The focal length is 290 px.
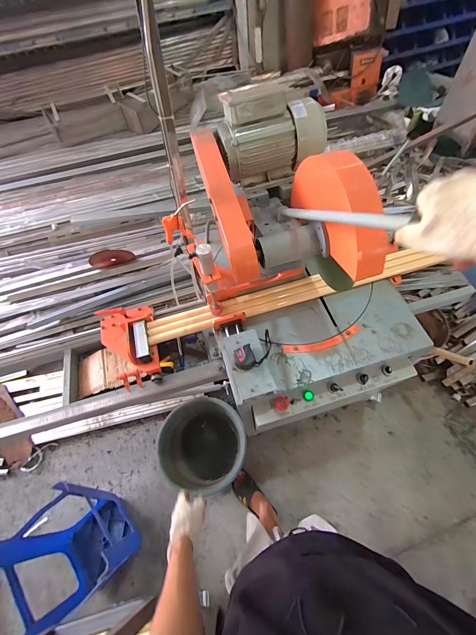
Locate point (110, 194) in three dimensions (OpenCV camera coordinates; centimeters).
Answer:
(-96.9, -93.2, 219.2)

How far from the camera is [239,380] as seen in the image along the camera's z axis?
0.829 m

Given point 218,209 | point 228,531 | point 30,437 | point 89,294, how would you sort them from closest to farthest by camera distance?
1. point 218,209
2. point 228,531
3. point 30,437
4. point 89,294

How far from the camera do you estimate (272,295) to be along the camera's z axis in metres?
0.950

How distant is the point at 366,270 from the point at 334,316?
31.5cm

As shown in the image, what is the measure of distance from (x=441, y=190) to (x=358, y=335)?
68.2 cm

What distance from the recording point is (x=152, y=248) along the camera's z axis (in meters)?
1.958

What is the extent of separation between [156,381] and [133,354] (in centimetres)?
11.5

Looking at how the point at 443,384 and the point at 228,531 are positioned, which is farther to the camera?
the point at 443,384

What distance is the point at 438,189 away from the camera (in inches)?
10.99

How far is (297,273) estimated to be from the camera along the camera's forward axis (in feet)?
3.222

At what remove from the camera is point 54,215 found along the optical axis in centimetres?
224.5

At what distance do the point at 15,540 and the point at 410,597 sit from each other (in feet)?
4.279

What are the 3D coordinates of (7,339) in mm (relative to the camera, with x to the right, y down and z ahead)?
(-1472, 138, 1836)

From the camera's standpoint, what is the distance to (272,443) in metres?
1.405

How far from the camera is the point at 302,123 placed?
870 millimetres

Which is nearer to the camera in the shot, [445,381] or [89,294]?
[445,381]

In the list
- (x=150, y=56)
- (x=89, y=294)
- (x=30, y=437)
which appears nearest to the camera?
(x=150, y=56)

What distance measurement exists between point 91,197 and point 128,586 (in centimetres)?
242.1

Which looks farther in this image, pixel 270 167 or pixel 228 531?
pixel 228 531

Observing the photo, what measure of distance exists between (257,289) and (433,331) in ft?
3.262

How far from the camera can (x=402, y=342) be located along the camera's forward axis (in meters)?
0.890

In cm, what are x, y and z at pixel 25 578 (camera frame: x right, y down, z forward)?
(-98.9, 121.3, 134.2)
